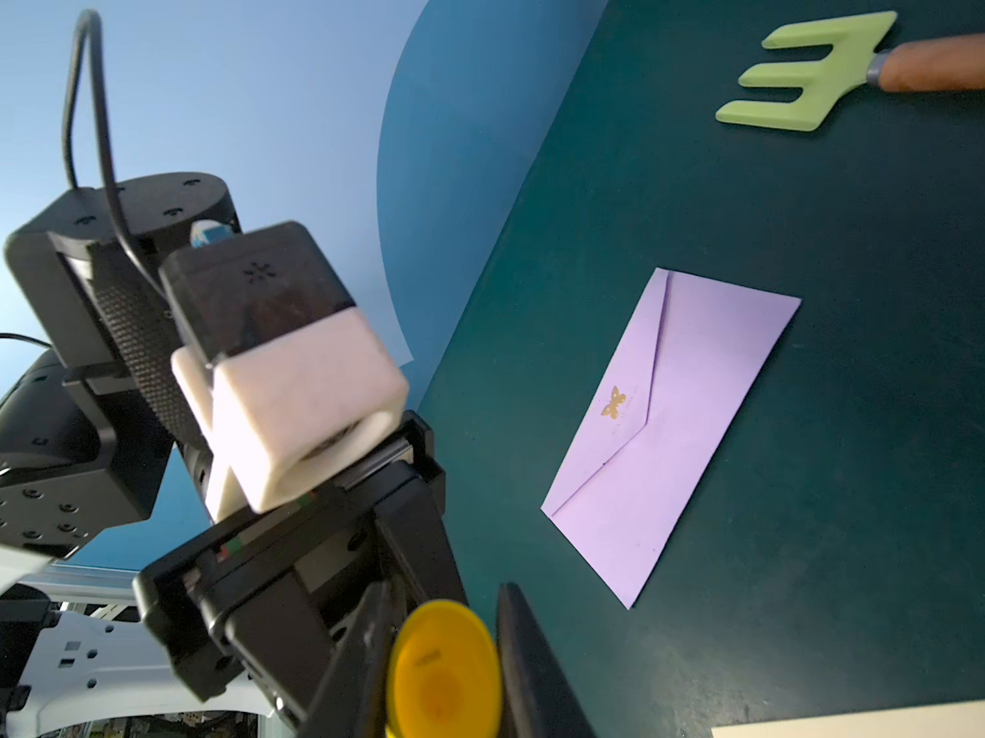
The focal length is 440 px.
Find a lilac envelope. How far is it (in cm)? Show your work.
Position in the image: (701, 334)
Opposite edges: (597, 389), (713, 453)
Size in pixels = sqrt((713 - 597)**2 + (453 - 389)**2) = 132 px
Actual size ~ 10.2 cm
Depth = focal length * actual size / size in pixels = 440 * 10.2 / 132 = 34.0 cm
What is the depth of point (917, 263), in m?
0.23
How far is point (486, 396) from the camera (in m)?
0.53
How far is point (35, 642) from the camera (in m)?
0.31
